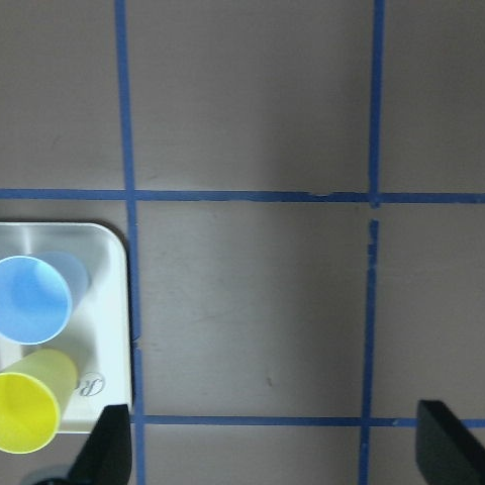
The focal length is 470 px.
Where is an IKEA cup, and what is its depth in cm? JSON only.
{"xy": [19, 404], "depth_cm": 44.9}
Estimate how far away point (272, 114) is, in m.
0.441
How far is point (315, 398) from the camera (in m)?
0.499
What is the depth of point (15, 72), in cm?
43.3
